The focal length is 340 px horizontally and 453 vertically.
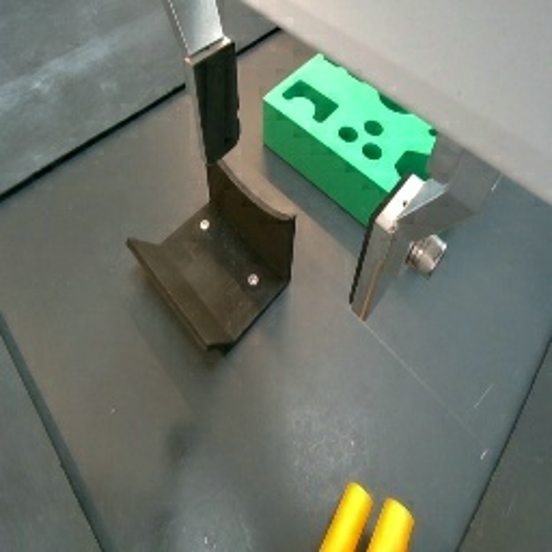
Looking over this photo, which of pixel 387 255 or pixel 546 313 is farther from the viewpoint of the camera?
pixel 546 313

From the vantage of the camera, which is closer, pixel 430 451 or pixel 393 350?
pixel 430 451

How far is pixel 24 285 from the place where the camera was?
0.335 metres

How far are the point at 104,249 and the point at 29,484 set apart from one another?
182 mm

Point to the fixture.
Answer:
(218, 270)

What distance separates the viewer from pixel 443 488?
0.857 ft

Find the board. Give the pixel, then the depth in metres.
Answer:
[346, 130], 0.383 metres

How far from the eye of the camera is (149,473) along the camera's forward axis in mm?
262

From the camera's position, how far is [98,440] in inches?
10.68

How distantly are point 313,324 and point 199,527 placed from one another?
160 mm

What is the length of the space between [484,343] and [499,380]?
0.028 meters

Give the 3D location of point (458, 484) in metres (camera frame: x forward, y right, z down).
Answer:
(0.263, 0.149, 0.123)

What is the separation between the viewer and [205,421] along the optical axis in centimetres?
28.0

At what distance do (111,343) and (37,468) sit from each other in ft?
0.302

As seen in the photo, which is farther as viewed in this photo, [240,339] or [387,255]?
[240,339]

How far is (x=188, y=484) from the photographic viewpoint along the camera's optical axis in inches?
10.19

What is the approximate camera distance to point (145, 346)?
30.9 centimetres

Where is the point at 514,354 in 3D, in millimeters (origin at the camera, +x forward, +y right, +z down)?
(313, 230, 56)

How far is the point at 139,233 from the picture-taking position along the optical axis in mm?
369
